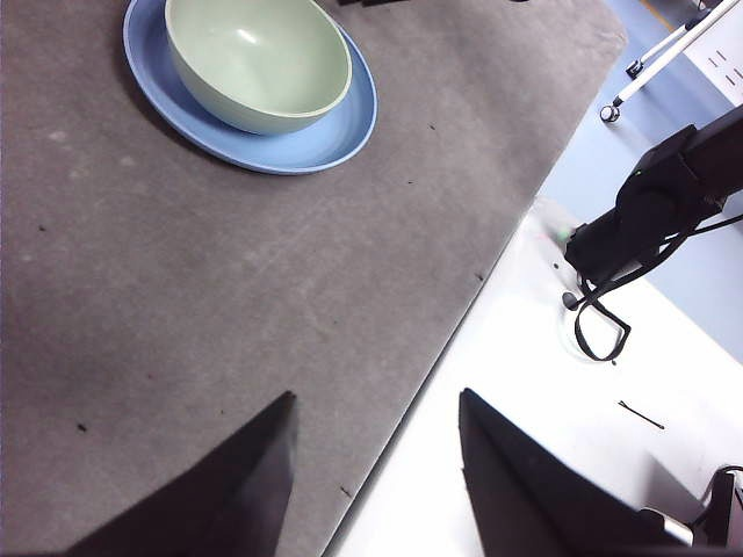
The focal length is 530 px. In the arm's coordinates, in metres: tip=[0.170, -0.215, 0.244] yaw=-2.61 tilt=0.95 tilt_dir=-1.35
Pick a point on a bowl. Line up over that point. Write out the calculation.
Bowl: at (264, 63)
Spot straight below the gripper: (226, 516)
Offset right in the image: about -0.023 m, ignoring height (the point only appears right of the landing spot because of the viewpoint)
Offset up in the image: about 0.354 m
Image right, in the arm's axes = (cos(yaw), sin(yaw)) = (cos(-2.61), sin(-2.61)) = (-0.862, -0.507)
Image up, in the arm's axes = (-sin(yaw), cos(yaw)) = (0.507, -0.862)
Move = offset right * image right + offset up * image up = -0.023 * (-0.862, -0.507) + 0.354 * (0.507, -0.862) = (0.199, -0.293) m
Target = tip + move = (0.170, -0.215) + (0.199, -0.293) = (0.369, -0.508) m
Distance to move = sqrt(0.199^2 + (-0.293)^2) = 0.354 m
Already lined up (within 0.02 m)? 0.354 >= 0.02, so no
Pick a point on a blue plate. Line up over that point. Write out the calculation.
Blue plate: at (326, 144)
Spot straight below the gripper: (226, 516)
Offset right in the image: about 0.038 m
Offset up in the image: about 0.285 m
Image right, in the arm's axes = (cos(yaw), sin(yaw)) = (cos(-2.61), sin(-2.61)) = (-0.862, -0.507)
Image up, in the arm's axes = (-sin(yaw), cos(yaw)) = (0.507, -0.862)
Move = offset right * image right + offset up * image up = 0.038 * (-0.862, -0.507) + 0.285 * (0.507, -0.862) = (0.112, -0.265) m
Target = tip + move = (0.170, -0.215) + (0.112, -0.265) = (0.282, -0.480) m
Distance to move = sqrt(0.112^2 + (-0.265)^2) = 0.288 m
Already lined up (within 0.02 m)? 0.288 >= 0.02, so no
